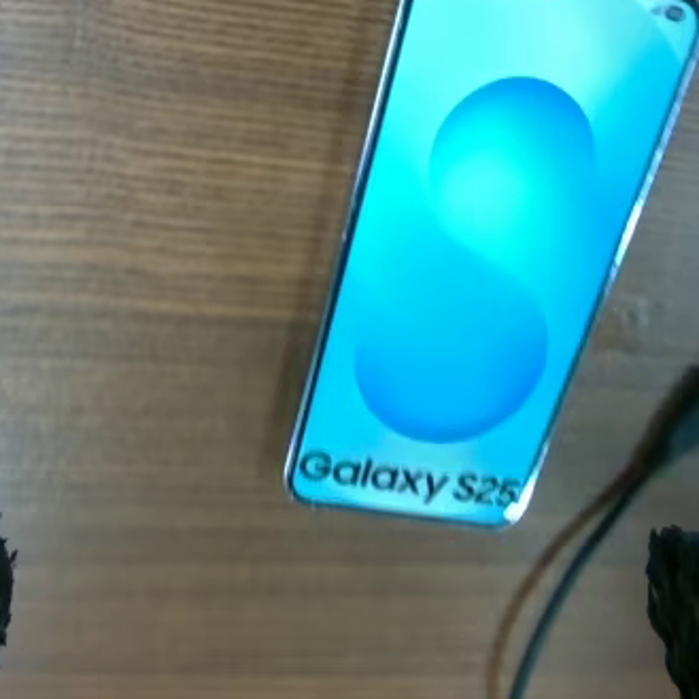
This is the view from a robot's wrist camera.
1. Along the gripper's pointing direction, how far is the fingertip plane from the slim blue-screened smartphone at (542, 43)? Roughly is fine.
10cm
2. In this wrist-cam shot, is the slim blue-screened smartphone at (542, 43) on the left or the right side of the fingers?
right
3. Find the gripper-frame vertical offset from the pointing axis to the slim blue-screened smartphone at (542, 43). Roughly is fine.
up: 6cm
